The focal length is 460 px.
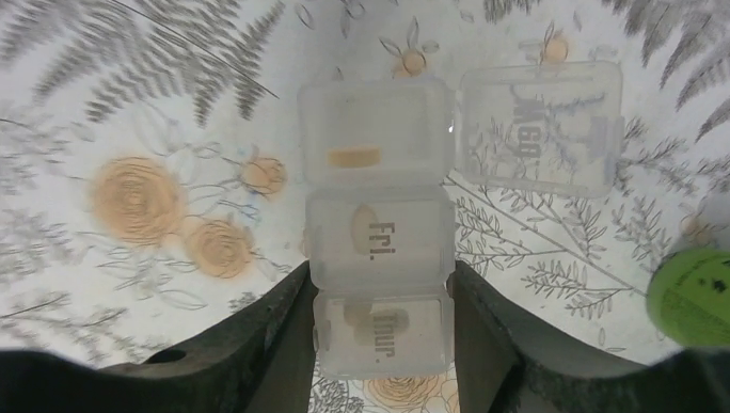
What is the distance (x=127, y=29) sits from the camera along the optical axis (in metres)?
0.192

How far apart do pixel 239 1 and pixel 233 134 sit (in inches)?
2.12

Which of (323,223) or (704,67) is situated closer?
(323,223)

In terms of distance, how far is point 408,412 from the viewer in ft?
0.753

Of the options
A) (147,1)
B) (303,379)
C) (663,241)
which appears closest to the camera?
(303,379)

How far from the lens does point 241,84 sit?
197 mm

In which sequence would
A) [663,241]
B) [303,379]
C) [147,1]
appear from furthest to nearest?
[663,241] > [147,1] > [303,379]

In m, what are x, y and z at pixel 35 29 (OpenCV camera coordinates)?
(-0.133, -0.072, 0.192)

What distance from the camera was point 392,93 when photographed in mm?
130

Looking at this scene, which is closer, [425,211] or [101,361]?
[425,211]

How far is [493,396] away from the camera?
84 millimetres

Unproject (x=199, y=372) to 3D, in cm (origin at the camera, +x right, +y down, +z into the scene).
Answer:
(-2.3, 2.3, 6.4)

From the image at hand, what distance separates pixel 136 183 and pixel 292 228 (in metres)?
0.070

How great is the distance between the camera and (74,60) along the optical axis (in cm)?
19.5

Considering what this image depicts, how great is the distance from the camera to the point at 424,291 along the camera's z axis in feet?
0.421

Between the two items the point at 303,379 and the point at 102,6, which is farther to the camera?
the point at 102,6

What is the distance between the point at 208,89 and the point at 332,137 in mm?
92

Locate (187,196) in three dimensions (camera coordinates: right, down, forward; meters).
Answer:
(-0.078, -0.004, 0.206)

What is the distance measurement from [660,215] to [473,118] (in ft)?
0.331

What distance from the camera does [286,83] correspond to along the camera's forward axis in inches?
7.74

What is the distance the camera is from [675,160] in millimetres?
204

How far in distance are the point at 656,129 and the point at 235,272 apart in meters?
0.202

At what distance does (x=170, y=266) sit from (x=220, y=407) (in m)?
0.166
